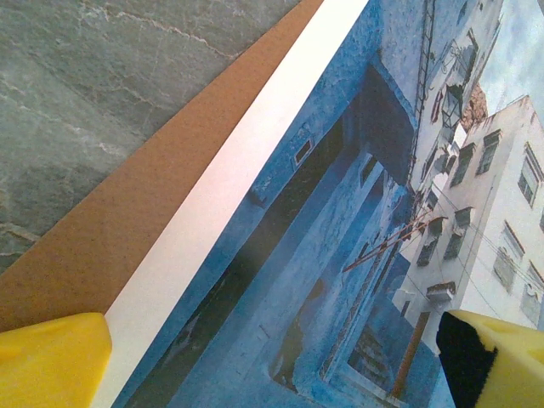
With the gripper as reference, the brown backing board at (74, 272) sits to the left.
